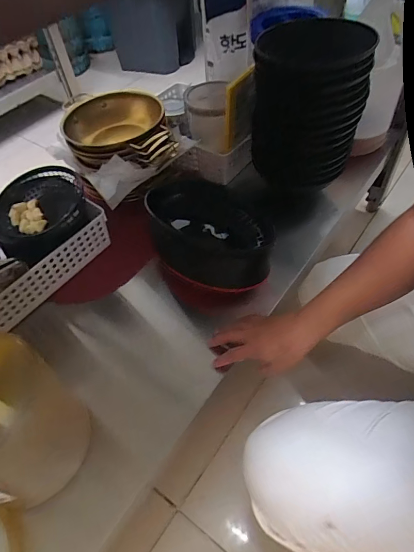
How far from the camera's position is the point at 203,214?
647 millimetres

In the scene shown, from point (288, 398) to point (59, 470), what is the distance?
458mm

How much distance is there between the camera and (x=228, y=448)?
72.8cm

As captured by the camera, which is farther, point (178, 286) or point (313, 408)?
point (178, 286)

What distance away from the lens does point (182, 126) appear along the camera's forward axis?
2.754 ft

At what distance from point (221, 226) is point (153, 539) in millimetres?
552

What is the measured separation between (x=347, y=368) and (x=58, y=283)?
0.582 m

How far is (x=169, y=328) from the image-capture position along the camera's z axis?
92.1 cm

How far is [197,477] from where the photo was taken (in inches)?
27.06

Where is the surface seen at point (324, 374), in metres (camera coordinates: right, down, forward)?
(0.239, 0.201, 0.773)

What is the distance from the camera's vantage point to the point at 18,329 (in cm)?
63.8

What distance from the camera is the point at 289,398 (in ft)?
2.510

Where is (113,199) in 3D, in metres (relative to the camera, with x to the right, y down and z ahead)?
(-0.166, -0.135, 0.676)

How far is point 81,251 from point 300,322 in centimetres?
40.2

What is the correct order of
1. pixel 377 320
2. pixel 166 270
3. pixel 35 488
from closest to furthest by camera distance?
pixel 35 488 < pixel 377 320 < pixel 166 270

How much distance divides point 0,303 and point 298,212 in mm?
530

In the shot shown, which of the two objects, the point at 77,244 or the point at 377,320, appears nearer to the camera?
the point at 377,320

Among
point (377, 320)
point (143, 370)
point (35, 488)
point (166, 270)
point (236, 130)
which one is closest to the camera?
point (35, 488)

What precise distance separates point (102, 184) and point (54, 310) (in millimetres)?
241

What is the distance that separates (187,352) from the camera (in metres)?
0.940

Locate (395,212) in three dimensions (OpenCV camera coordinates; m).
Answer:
(0.527, -0.178, 1.062)

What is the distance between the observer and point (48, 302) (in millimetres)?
665

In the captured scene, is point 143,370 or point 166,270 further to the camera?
point 143,370
